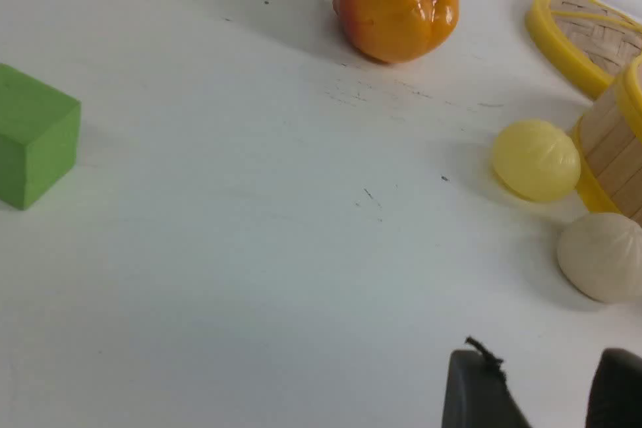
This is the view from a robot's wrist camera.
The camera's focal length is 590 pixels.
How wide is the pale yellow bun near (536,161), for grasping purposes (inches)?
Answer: 2.1 in
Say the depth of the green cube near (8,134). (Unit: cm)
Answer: 21.0 cm
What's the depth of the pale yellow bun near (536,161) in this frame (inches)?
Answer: 13.7 in
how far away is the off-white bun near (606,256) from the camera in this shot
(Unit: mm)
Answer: 312 mm
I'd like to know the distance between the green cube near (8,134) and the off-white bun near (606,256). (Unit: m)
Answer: 0.283 m
